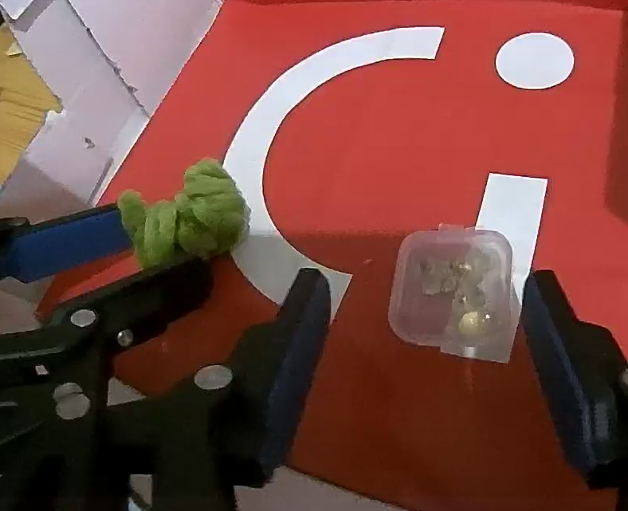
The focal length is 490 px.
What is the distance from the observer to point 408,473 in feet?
0.42

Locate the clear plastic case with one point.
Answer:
(453,291)

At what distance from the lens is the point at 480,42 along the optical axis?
185 mm

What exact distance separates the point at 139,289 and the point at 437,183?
104 mm

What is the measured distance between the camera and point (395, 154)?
0.18 metres

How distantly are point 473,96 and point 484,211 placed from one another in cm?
5.2

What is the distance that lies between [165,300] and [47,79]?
0.408 feet

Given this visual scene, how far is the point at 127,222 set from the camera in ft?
0.55

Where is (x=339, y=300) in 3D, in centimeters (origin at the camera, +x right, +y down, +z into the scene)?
(0.8, 1.5, 16.1)

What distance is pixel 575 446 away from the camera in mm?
68

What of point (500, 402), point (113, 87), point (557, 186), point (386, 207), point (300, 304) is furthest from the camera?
point (113, 87)

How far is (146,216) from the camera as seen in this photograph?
167 mm

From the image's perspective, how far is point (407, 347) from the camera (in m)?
0.14

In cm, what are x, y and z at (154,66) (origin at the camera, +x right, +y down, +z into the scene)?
(-8.8, -9.3, 23.6)

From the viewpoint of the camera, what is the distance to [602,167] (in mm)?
143

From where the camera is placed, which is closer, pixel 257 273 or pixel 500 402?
pixel 500 402

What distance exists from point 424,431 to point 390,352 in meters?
0.03

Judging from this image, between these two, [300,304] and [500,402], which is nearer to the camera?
[300,304]
